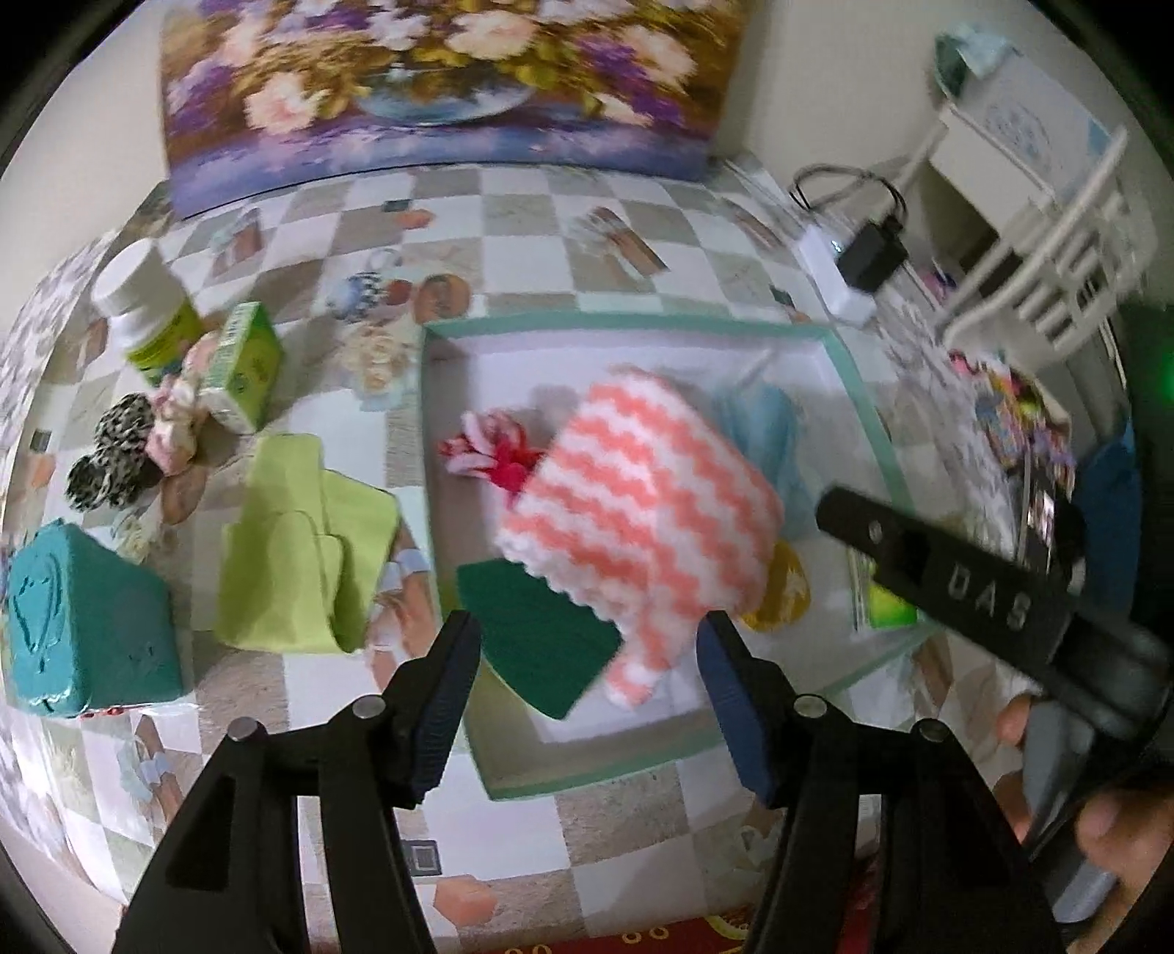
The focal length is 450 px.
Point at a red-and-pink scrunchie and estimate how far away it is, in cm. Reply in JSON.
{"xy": [492, 452], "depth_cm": 21.0}
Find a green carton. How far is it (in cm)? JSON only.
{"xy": [243, 368], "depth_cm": 18.2}
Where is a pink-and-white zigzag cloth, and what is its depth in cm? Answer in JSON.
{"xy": [646, 500], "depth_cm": 18.1}
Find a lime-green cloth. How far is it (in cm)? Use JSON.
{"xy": [294, 558], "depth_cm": 18.9}
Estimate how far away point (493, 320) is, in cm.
23.0
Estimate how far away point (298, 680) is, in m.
0.172
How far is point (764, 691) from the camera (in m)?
0.081
